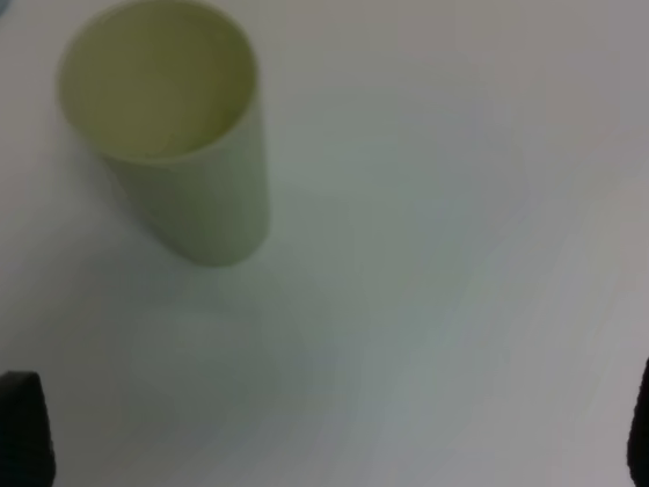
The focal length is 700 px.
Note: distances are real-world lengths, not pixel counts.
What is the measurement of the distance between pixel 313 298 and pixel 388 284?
1.46 inches

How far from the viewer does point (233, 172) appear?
259mm

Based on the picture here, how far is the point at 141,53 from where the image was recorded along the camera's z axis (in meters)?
0.285

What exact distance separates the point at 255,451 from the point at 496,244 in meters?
0.154

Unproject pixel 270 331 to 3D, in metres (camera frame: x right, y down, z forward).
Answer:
(-0.025, 0.041, 0.327)

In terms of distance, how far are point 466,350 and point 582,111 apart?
0.159 metres

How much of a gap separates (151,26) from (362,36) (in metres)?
0.170

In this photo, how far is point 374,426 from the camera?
0.307 m

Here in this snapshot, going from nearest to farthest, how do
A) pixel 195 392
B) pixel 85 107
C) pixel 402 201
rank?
1. pixel 85 107
2. pixel 195 392
3. pixel 402 201

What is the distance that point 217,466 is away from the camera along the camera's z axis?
0.297 meters

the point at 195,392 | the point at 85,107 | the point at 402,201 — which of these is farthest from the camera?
the point at 402,201

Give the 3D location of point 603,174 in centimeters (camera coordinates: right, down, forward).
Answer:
(14.6, -3.6, 37.3)

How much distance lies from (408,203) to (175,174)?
0.507 ft

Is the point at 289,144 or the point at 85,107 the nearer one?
the point at 85,107

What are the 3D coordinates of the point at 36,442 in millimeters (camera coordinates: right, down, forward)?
(-46, 31, 112)

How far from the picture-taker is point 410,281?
1.118 ft

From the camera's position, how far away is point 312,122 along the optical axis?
1.267 feet

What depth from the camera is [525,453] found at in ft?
0.990

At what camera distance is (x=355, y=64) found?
406 millimetres

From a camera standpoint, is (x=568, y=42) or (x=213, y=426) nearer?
(x=213, y=426)

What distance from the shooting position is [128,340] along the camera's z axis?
324mm

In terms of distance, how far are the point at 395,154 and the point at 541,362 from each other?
0.427 feet

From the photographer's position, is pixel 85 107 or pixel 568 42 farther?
pixel 568 42
